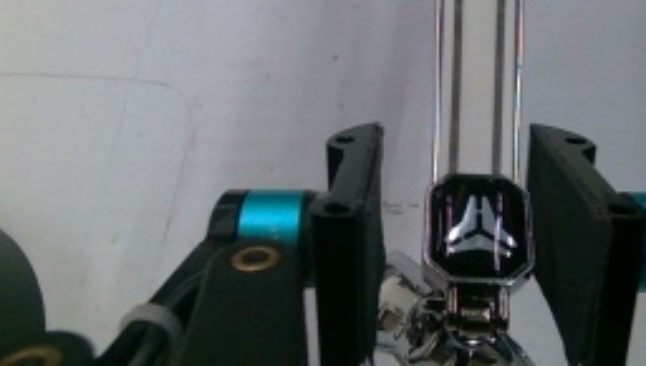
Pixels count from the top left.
How far into the scene is point (233, 132), counting from the camera in cm? Number only. 26.9
How far into the scene is point (8, 46), counting from the camera in cm? Number only. 31.1
How far into the scene is point (569, 248), counting from the camera in cm? Number only. 8.2
How far into the scene is point (561, 225), counting from the camera in cm? Number only. 8.5
How far into the scene is point (516, 334), counting from the camera in cm? Number only. 21.5
